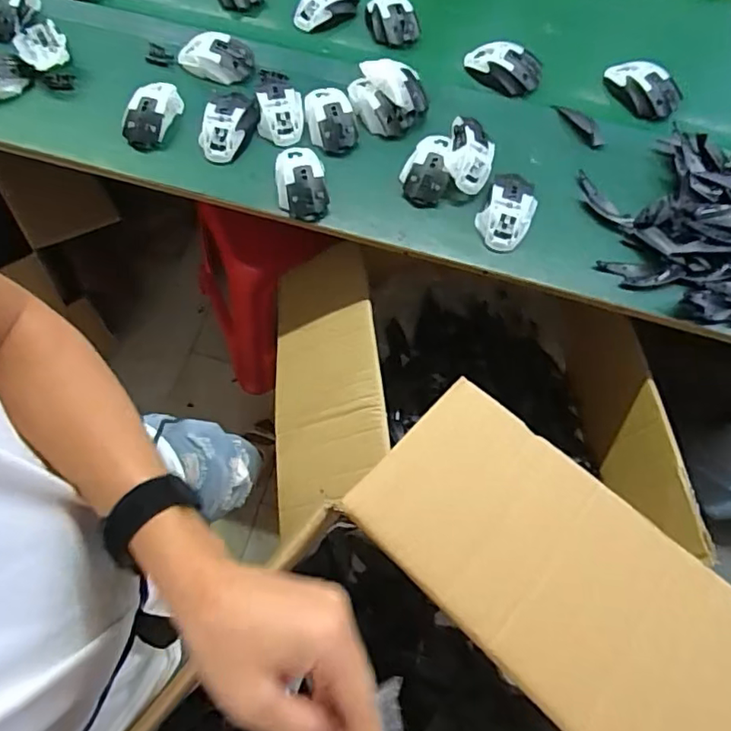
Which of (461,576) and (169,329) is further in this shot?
(169,329)

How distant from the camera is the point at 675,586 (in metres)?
0.489

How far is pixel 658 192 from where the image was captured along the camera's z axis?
80.8cm

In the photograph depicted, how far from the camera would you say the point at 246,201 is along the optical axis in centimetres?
75.3

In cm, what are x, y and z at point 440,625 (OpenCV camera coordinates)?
(6.9, 24.7, 59.4)

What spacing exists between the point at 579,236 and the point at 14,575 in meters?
0.729

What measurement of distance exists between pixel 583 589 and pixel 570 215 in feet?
1.644

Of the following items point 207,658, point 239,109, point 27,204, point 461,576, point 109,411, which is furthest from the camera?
point 27,204

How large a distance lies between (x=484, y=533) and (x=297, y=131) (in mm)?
585

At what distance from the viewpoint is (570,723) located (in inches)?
17.44

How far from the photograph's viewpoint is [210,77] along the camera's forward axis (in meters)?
0.812

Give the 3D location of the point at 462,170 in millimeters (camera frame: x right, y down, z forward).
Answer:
(130, -266, 760)

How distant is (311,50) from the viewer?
0.876 meters

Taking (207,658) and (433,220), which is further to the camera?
(433,220)

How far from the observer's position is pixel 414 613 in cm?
59.2

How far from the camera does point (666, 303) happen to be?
0.745m

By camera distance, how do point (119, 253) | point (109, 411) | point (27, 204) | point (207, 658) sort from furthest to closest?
point (119, 253)
point (27, 204)
point (109, 411)
point (207, 658)

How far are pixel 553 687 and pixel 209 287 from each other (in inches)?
46.80

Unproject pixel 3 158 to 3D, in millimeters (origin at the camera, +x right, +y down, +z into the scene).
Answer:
(-749, -429, 1101)

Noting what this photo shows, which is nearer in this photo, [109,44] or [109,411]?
[109,411]

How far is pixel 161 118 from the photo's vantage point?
2.510 ft

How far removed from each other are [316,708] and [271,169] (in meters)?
0.649

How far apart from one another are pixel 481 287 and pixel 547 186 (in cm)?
25.7
